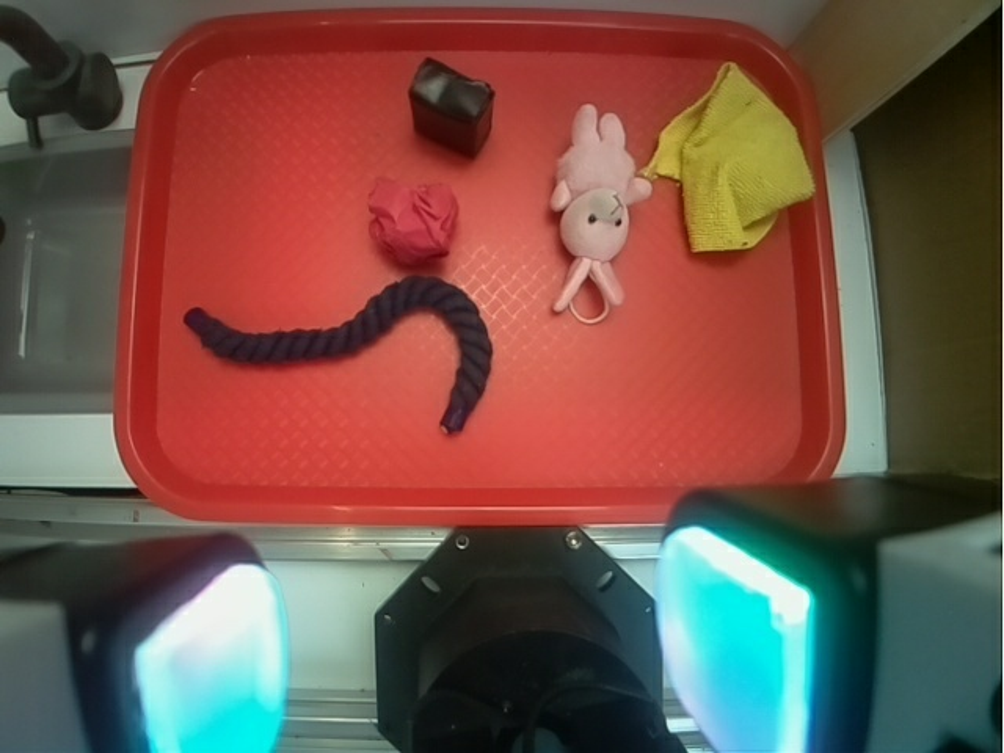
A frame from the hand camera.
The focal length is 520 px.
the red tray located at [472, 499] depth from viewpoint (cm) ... 28
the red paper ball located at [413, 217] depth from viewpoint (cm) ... 25
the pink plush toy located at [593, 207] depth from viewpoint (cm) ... 26
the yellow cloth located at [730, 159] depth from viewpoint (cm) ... 27
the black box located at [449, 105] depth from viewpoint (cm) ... 25
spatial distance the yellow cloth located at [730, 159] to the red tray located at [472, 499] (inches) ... 9
